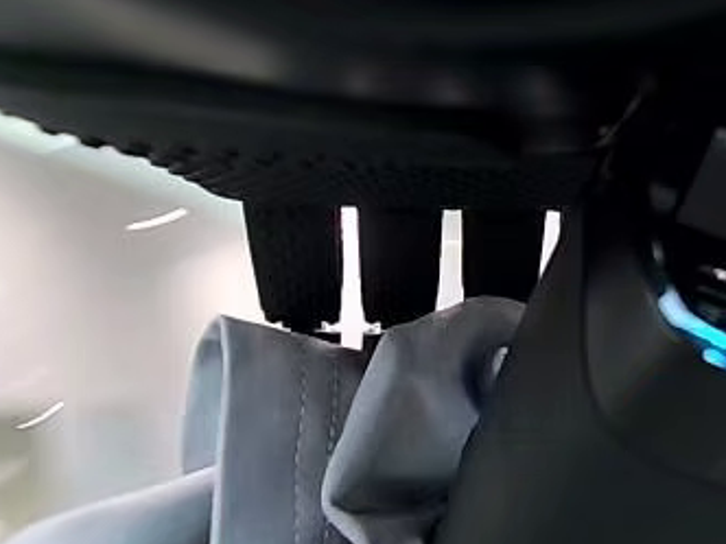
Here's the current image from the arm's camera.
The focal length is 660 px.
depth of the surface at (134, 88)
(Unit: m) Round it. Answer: 0.07 m
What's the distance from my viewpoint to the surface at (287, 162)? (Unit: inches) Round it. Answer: 3 in
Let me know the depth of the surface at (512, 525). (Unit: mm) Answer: 76 mm
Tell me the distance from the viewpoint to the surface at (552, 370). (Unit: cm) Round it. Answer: 7 cm
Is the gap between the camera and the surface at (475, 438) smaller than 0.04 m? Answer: no
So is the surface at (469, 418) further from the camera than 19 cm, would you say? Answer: no
